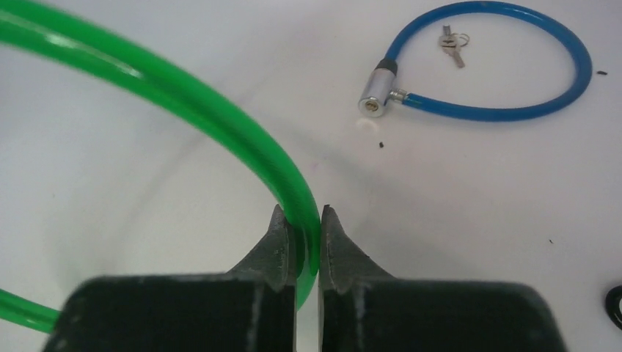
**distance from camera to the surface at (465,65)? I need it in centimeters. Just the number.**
32.6

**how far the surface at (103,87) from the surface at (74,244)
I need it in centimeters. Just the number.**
16.7

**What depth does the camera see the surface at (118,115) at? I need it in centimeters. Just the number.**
29.6

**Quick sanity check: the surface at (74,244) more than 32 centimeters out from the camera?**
no

